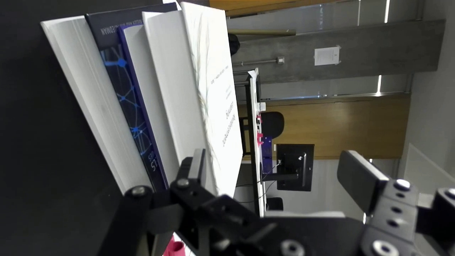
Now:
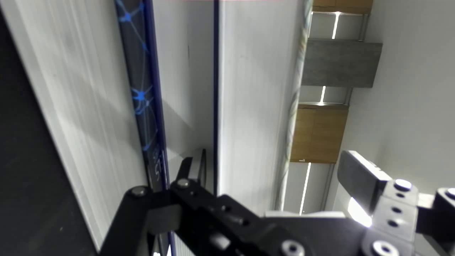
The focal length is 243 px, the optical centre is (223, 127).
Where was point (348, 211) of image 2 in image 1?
hidden
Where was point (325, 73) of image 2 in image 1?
[377, 61]
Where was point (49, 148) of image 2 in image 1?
[100, 157]
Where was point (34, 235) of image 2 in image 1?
[96, 196]
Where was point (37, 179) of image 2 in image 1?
[96, 171]
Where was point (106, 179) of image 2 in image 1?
[129, 171]
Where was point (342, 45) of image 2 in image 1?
[395, 28]
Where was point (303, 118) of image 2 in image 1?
[357, 111]
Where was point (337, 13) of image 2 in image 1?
out of view
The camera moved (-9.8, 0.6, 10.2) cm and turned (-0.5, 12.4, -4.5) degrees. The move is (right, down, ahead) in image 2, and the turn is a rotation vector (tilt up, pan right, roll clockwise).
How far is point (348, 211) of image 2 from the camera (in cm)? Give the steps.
Same point in image 1: hidden, so can't triangulate
Depth ≈ 314.7 cm
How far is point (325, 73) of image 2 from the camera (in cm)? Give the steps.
Same point in image 1: (377, 61)
Lens distortion: small
Without the rotation = (377, 61) rotated by (0.5, -12.4, 4.5) degrees = (316, 75)
Shift in x = 316 - 325 = -9 px, too small to triangulate
Depth ≈ 335.3 cm
